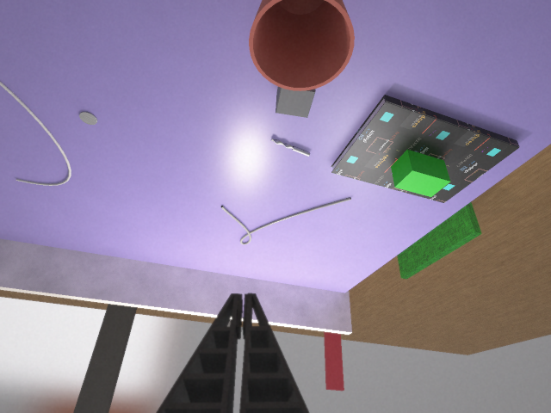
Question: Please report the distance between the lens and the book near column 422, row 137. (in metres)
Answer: 0.440 metres

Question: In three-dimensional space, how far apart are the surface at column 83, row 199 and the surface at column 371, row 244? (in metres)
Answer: 0.552 metres

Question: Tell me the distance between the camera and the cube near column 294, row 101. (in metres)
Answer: 0.373 metres

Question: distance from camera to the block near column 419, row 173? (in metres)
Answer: 0.442 metres

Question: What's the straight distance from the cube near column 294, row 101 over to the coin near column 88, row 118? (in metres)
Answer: 0.277 metres

